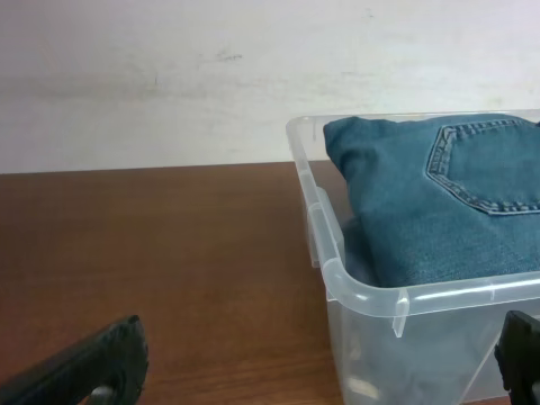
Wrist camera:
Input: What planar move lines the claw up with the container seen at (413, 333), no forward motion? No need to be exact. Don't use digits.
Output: Two inches right; three inches down.
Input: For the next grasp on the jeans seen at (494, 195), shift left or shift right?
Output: Right.
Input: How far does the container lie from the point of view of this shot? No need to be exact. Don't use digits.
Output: Eight inches.
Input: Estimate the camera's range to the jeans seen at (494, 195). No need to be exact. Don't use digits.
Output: Eleven inches.
